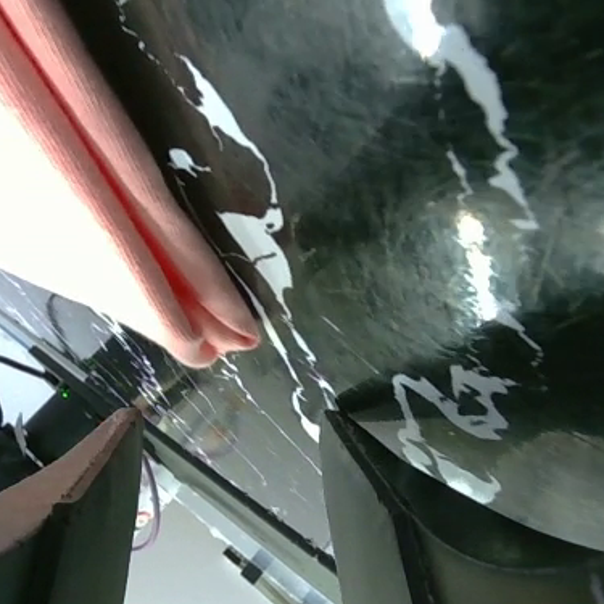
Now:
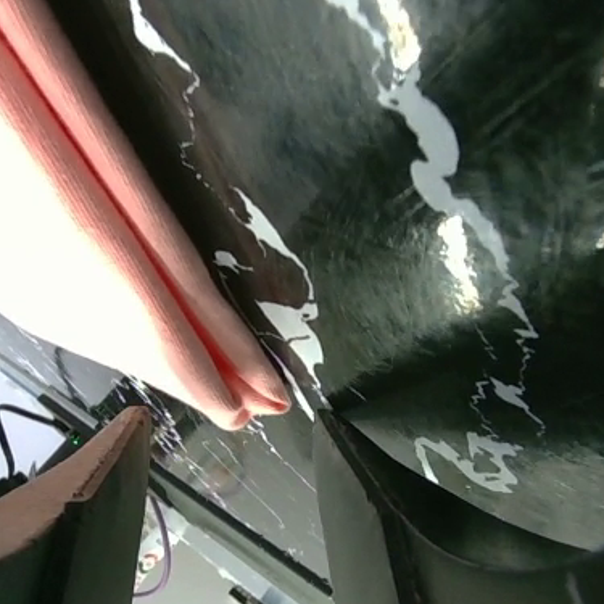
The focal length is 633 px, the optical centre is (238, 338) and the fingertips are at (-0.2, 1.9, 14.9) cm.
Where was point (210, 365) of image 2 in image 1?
[169, 292]
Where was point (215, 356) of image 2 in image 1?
[173, 279]
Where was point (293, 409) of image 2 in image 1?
[264, 346]
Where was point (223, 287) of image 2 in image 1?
[181, 197]
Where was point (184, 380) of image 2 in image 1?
[149, 314]
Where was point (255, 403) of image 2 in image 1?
[219, 336]
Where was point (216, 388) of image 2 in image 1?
[176, 318]
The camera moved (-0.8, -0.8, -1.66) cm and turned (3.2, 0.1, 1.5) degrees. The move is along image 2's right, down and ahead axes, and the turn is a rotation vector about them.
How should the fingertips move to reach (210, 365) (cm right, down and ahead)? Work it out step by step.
Same point in image 1: (169, 292)
Lens distortion: small
Corrected for the turn = (169, 292) rotated by (-3.2, -0.1, -1.5) degrees = (167, 329)
Disparity in x = 167 − 210 = -43 px
Pixels from centre = 167 − 238 = -71 px
Depth = (focal length × move right − pixels from centre × move ahead) ÷ disparity = (633 × (-0.8) − (-71) × (-1.66)) ÷ (-43) = (-506.4 − 117.86) ÷ (-43) = -624.26 ÷ (-43) = 14.5 cm
Right of the camera = (x − centre x) × depth ÷ focal length = (210 − 238) × 14.5 ÷ 633 = -0.6 cm
Down from the camera = (y − centre y) × depth ÷ focal length = (365 − 338) × 14.5 ÷ 633 = 0.6 cm
Offset = (right, down, depth) − fingertips = (-0.6, 0.6, 14.5) − (-0.2, 1.9, 14.9) = (-0.4, -1.3, -0.4) cm
If I closed now, would that point be between the fingertips? maybe
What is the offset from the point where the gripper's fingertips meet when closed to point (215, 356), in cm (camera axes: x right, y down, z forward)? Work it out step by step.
Same point in image 1: (173, 279)
Lens distortion: small
Corrected for the turn = (173, 279) rotated by (-3.2, -0.1, -1.5) degrees = (171, 316)
Disparity in x = 171 − 215 = -44 px
Pixels from centre = 171 − 238 = -67 px
Depth = (focal length × move right − pixels from centre × move ahead) ÷ disparity = (633 × (-0.8) − (-67) × (-1.66)) ÷ (-44) = (-506.4 − 111.22) ÷ (-44) = -617.62 ÷ (-44) = 14.0 cm
Right of the camera = (x − centre x) × depth ÷ focal length = (215 − 238) × 14.0 ÷ 633 = -0.5 cm
Down from the camera = (y − centre y) × depth ÷ focal length = (356 − 338) × 14.0 ÷ 633 = 0.4 cm
Offset = (right, down, depth) − fingertips = (-0.5, 0.4, 14.0) − (-0.2, 1.9, 14.9) = (-0.3, -1.5, -0.9) cm
If I closed now, would that point be between the fingertips? maybe
